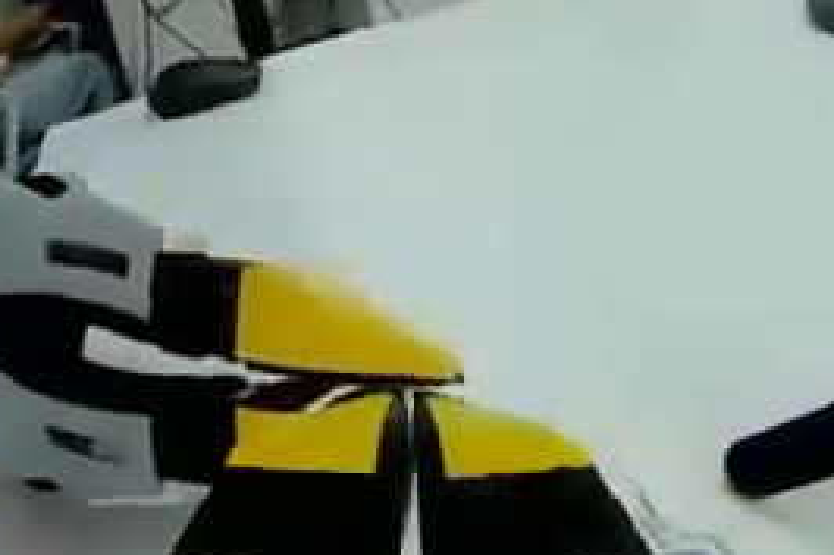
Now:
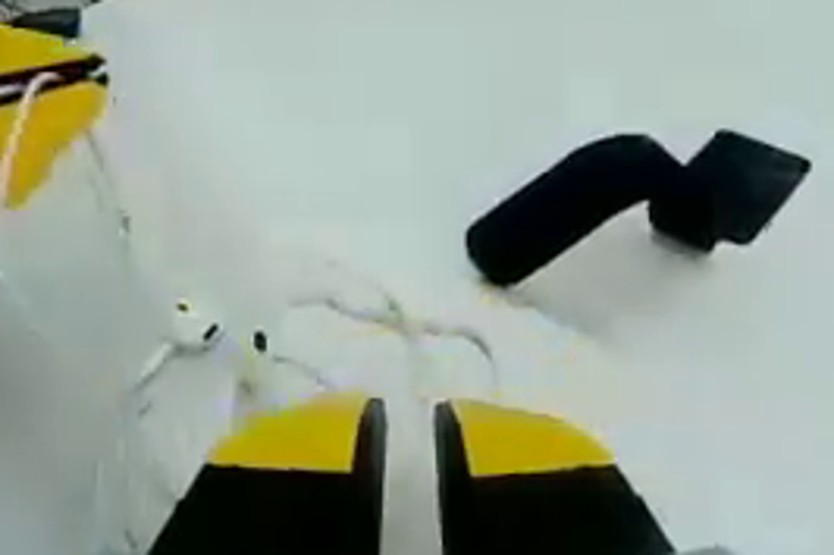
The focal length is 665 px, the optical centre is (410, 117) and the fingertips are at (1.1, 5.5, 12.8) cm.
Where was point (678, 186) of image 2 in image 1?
out of view
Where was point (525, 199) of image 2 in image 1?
[790, 431]
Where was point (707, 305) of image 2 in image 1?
out of view
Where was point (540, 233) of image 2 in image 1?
[798, 463]
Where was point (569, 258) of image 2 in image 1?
[818, 486]
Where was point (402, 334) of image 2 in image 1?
[660, 539]
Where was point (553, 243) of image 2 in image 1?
[808, 472]
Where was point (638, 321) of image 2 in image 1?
out of view
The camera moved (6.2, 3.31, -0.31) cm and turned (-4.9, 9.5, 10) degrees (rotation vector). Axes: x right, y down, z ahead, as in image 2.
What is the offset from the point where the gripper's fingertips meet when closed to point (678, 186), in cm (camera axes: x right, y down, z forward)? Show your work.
Same point in image 1: out of view, so can't triangulate
Depth ≈ 16.4 cm
Right of the camera ≈ 7.0 cm
Down from the camera ≈ 1.8 cm
From the fingertips = (right, down, depth) − fingertips = (7.0, 1.8, 16.4) − (1.1, 5.5, 12.8) = (5.9, -3.7, 3.6) cm
Is that point where the fingertips would close? no
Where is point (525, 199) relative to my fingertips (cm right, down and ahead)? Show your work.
Same point in image 1: (790, 431)
Lens distortion: too large to triangulate
Depth ≈ 16.7 cm
Right of the camera = (x − centre x) × depth ÷ focal length = (525 − 410) × 16.7 ÷ 665 = 2.9 cm
Down from the camera = (y − centre y) × depth ÷ focal length = (199 − 117) × 16.7 ÷ 665 = 2.1 cm
From the fingertips = (right, down, depth) − fingertips = (2.9, 2.1, 16.7) − (1.1, 5.5, 12.8) = (1.8, -3.4, 3.9) cm
Is that point where the fingertips would close? no
